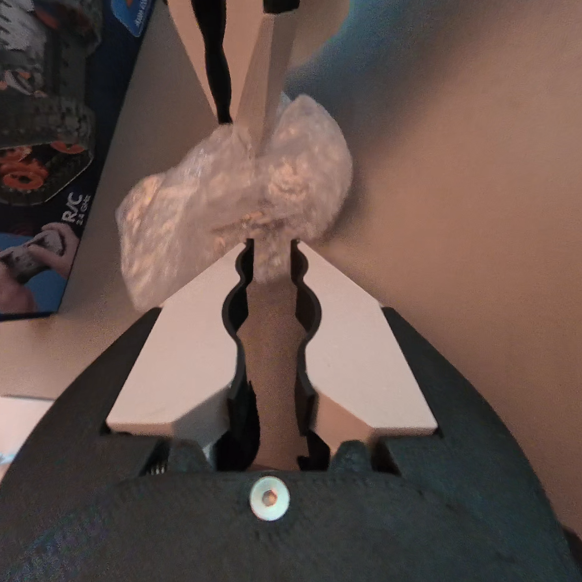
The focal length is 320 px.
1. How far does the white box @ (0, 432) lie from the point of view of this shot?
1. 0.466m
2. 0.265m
2
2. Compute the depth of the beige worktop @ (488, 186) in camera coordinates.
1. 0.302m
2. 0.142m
2
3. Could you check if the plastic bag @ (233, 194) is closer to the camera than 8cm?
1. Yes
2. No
2
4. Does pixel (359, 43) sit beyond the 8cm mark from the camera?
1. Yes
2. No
1
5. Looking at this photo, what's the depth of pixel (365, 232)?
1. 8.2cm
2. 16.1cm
2
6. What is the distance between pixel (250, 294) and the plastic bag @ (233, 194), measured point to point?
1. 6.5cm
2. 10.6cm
1
